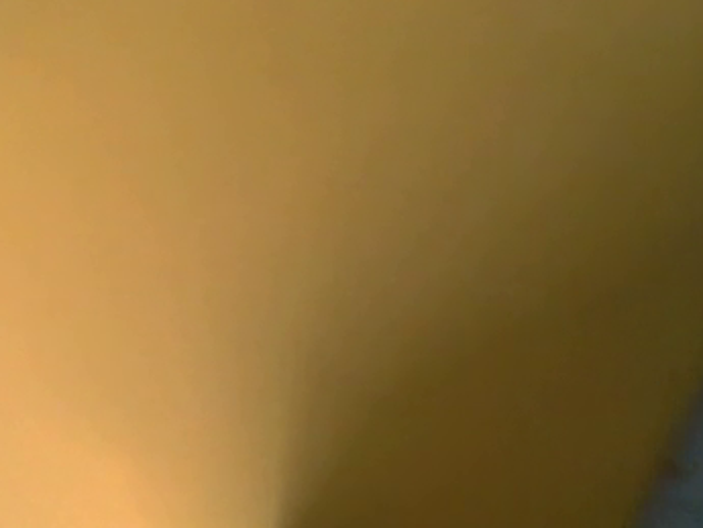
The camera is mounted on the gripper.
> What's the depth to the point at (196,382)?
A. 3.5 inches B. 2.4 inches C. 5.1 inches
A
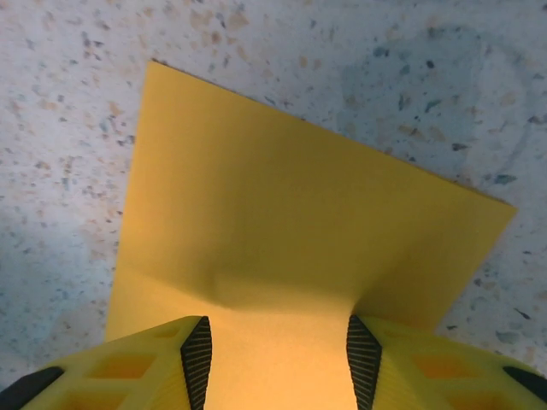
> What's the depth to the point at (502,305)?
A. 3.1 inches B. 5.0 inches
A
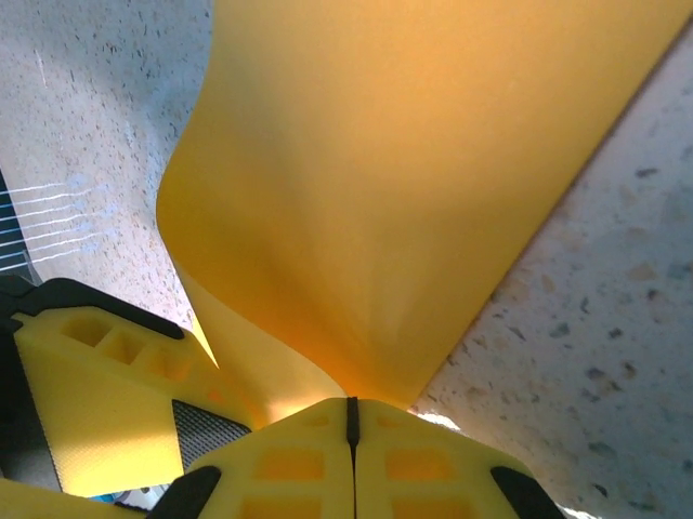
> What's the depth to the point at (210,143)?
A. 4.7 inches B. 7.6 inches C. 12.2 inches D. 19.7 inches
A
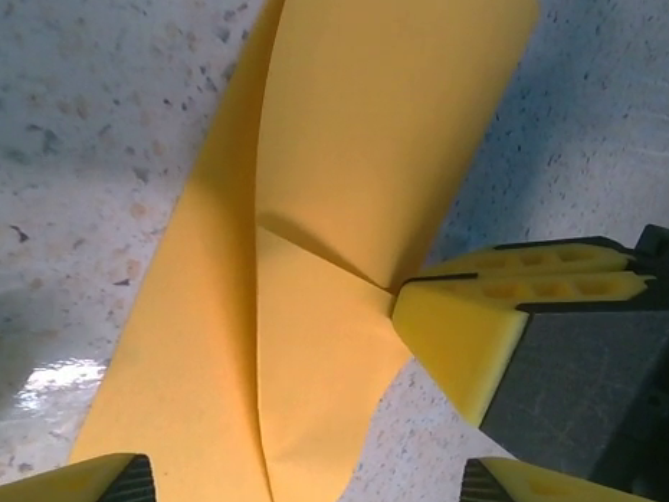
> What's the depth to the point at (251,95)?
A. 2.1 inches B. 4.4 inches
B
